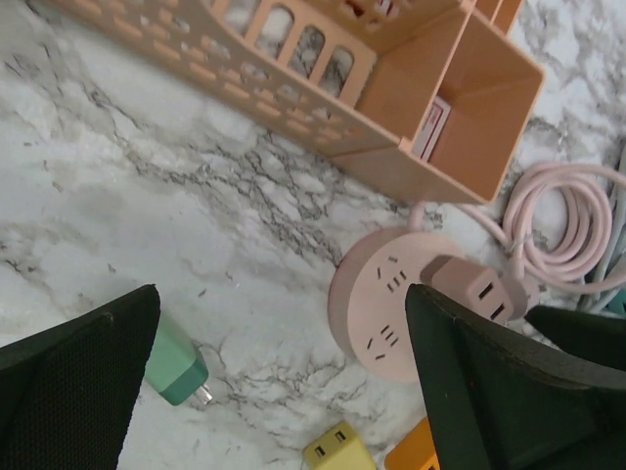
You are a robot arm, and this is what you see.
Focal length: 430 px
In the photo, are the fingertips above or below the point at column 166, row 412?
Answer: Above
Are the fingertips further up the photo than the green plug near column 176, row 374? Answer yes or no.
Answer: Yes
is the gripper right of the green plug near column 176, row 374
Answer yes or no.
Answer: Yes
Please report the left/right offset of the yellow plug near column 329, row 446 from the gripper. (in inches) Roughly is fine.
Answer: Right: 1 in
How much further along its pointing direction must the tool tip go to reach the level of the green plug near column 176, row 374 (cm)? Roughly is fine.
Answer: 1 cm
